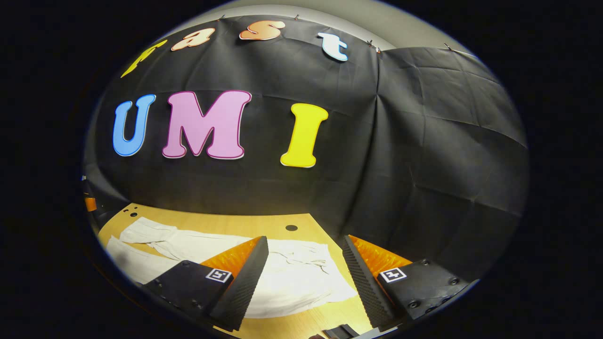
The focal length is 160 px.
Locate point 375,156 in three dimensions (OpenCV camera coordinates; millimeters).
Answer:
(354, -95, 671)

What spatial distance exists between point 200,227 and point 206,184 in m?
0.205

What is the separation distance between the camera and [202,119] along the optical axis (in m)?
0.395

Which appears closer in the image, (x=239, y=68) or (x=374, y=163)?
(x=239, y=68)

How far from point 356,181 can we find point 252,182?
51.6 centimetres

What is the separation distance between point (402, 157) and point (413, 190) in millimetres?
178

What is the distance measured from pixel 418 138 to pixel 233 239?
2.904 ft

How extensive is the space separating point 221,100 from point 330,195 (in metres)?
0.685

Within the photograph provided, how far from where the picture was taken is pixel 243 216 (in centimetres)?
65.1

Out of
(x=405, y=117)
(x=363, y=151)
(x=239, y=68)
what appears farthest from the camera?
(x=363, y=151)

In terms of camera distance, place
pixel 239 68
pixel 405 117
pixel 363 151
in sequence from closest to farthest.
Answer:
pixel 239 68
pixel 405 117
pixel 363 151

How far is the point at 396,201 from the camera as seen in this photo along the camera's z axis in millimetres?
612

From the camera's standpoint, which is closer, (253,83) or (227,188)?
(253,83)

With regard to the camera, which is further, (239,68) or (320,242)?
(320,242)

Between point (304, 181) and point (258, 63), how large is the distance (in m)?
0.582

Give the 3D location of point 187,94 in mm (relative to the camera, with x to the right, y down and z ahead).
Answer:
(-390, -302, 331)

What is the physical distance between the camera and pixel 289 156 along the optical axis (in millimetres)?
577

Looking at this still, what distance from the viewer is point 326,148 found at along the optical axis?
0.634m

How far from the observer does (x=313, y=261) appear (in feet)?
1.320

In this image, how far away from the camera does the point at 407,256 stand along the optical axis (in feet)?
1.663

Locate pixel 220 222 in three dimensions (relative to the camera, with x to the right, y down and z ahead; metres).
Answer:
(-0.357, 0.244, 0.558)

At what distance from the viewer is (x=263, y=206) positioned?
660 millimetres

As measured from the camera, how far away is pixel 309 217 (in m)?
0.759
